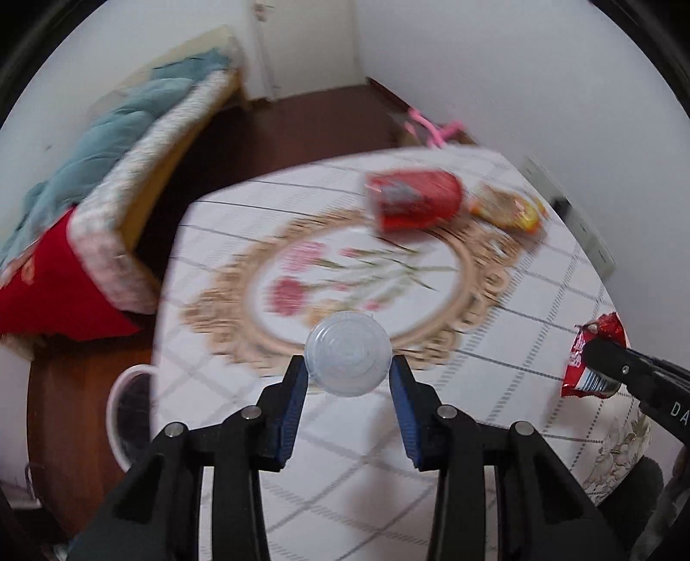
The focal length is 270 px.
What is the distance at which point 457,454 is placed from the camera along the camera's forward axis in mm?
54

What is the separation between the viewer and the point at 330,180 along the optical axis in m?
0.36

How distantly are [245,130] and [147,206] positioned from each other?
127.9 cm

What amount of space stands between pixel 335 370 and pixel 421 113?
158.8 centimetres

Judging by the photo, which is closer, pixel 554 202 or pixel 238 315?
pixel 238 315

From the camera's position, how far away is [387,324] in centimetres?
24.0

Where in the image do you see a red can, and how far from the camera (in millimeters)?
[413, 200], 251 millimeters

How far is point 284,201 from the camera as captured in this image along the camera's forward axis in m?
0.35

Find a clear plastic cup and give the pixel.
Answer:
(347, 353)

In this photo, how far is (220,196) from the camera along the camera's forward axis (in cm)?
37.9

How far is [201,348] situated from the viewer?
0.24m

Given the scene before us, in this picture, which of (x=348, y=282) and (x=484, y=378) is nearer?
(x=484, y=378)

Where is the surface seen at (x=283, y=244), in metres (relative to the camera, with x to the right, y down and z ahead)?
(-0.076, -0.057, 0.304)

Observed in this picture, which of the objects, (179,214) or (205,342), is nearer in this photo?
(205,342)

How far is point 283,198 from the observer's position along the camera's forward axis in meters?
0.35

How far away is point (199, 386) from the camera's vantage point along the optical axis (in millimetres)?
223

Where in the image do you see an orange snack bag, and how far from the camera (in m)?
(506, 208), 0.263 m

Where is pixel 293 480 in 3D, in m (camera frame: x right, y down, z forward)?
(-0.045, 0.155, 0.175)

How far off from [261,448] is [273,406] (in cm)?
1.8

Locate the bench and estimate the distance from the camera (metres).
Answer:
[496, 337], 0.220 metres

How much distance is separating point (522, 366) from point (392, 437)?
0.14 meters
